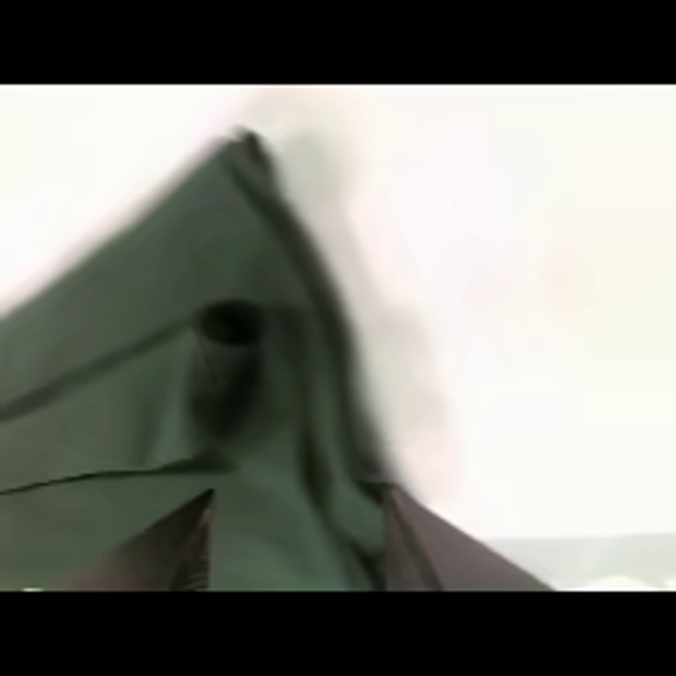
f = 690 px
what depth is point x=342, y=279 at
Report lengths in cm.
24.1
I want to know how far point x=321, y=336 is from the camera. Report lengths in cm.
25.4
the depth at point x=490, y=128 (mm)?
190
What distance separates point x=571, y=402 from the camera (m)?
0.202
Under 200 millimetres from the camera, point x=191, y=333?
No
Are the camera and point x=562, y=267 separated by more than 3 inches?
Yes
